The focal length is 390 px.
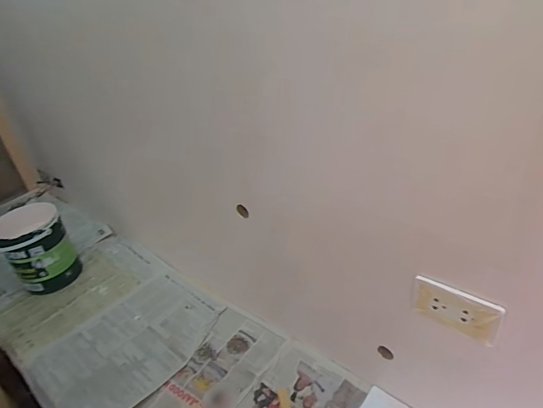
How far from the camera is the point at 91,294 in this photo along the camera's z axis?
1061 millimetres

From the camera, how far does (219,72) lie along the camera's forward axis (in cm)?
188.1

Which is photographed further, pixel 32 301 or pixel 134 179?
pixel 134 179

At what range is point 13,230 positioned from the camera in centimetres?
102.8

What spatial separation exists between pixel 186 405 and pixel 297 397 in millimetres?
227

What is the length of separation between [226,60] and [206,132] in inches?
14.91

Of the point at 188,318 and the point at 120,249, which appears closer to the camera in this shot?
the point at 188,318

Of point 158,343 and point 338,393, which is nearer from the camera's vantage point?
point 338,393

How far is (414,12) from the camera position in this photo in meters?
0.595

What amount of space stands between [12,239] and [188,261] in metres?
0.428

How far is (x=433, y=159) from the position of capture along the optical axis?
2.175 feet

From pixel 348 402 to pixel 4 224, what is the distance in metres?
0.936

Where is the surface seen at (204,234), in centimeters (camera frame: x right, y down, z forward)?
(-20.6, 9.4, 119.3)

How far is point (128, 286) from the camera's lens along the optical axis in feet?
3.507

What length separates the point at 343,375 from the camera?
2.687ft

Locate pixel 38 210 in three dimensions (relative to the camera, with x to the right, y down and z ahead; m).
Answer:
(-0.646, 0.018, 1.078)

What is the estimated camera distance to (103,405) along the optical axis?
769mm

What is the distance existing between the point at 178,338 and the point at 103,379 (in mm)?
175

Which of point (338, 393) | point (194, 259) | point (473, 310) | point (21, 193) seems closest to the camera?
point (473, 310)

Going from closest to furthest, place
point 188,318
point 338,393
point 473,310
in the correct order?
point 473,310, point 338,393, point 188,318

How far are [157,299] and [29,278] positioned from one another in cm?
34.4

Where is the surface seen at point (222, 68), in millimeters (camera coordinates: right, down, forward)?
(-232, -638, 1832)

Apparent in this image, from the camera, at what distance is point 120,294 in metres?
1.046
